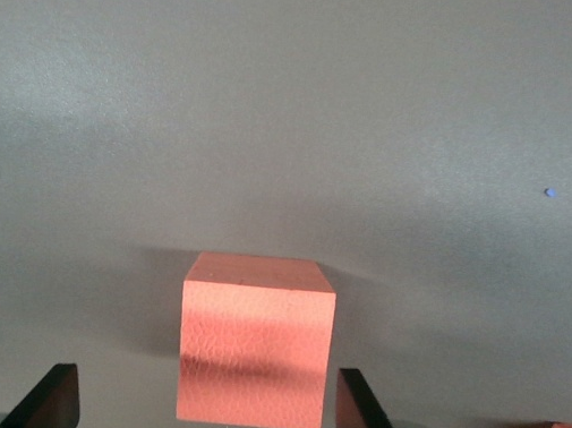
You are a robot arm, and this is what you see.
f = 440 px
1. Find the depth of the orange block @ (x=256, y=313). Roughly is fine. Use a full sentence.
The orange block @ (x=256, y=313) sits 17 centimetres from the camera.
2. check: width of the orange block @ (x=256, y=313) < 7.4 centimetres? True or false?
True.
